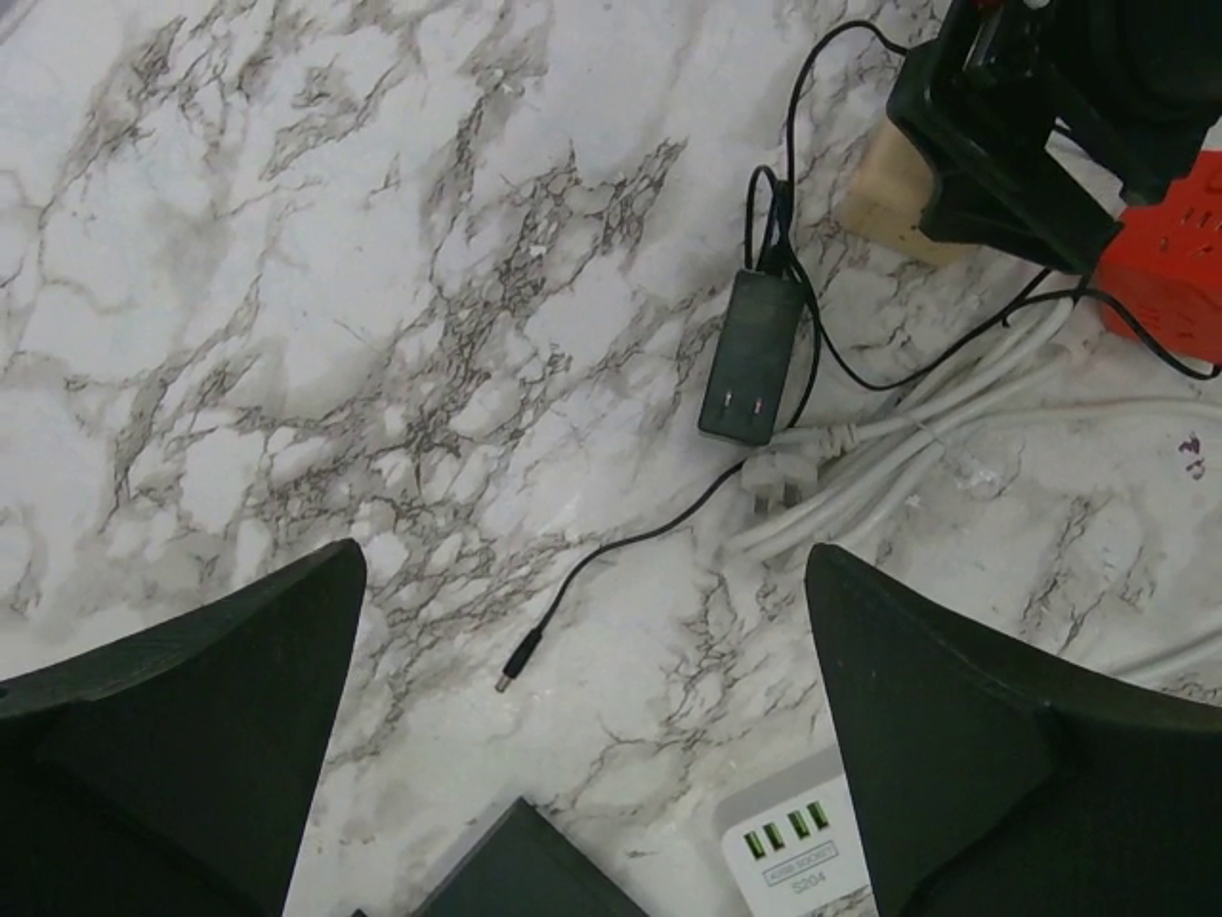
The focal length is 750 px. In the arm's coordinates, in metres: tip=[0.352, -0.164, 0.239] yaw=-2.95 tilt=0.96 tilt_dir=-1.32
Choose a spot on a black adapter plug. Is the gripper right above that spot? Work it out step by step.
Black adapter plug: pixel (757, 339)
Where the gripper would land: (641, 543)
Gap right in the image ≈ 0.053 m
Gap up in the image ≈ 0.090 m
Image right, in the arm's axes = (cos(yaw), sin(yaw)) = (cos(-2.95), sin(-2.95)) = (-0.982, -0.190)
Image up, in the arm's axes = (-sin(yaw), cos(yaw)) = (0.190, -0.982)
Move = gap right × image right + gap up × image up = 0.053 × (-0.982, -0.190) + 0.090 × (0.190, -0.982) = (-0.035, -0.098) m
Target = tip + move = (0.352, -0.164) + (-0.035, -0.098) = (0.317, -0.262) m
Distance to move = √((-0.035)² + (-0.098)²) = 0.104 m
Lined up (within 0.02 m)? 0.104 ≥ 0.02, so no
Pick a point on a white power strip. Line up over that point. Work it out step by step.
White power strip: pixel (791, 841)
Where the gripper would land: (641, 543)
Gap right in the image ≈ 0.067 m
Gap up in the image ≈ -0.132 m
Image right, in the arm's axes = (cos(yaw), sin(yaw)) = (cos(-2.95), sin(-2.95)) = (-0.982, -0.190)
Image up, in the arm's axes = (-sin(yaw), cos(yaw)) = (0.190, -0.982)
Move = gap right × image right + gap up × image up = 0.067 × (-0.982, -0.190) + (-0.132) × (0.190, -0.982) = (-0.091, 0.117) m
Target = tip + move = (0.352, -0.164) + (-0.091, 0.117) = (0.261, -0.047) m
Distance to move = √((-0.091)² + 0.117²) = 0.148 m
Lined up already (within 0.02 m)? 0.148 ≥ 0.02, so no
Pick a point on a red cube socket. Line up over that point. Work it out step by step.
Red cube socket: pixel (1159, 266)
Where the gripper would land: (641, 543)
Gap right in the image ≈ 0.213 m
Gap up in the image ≈ 0.111 m
Image right, in the arm's axes = (cos(yaw), sin(yaw)) = (cos(-2.95), sin(-2.95)) = (-0.982, -0.190)
Image up, in the arm's axes = (-sin(yaw), cos(yaw)) = (0.190, -0.982)
Move = gap right × image right + gap up × image up = 0.213 × (-0.982, -0.190) + 0.111 × (0.190, -0.982) = (-0.188, -0.149) m
Target = tip + move = (0.352, -0.164) + (-0.188, -0.149) = (0.164, -0.313) m
Distance to move = √((-0.188)² + (-0.149)²) = 0.240 m
Lined up already (within 0.02 m)? 0.240 ≥ 0.02, so no
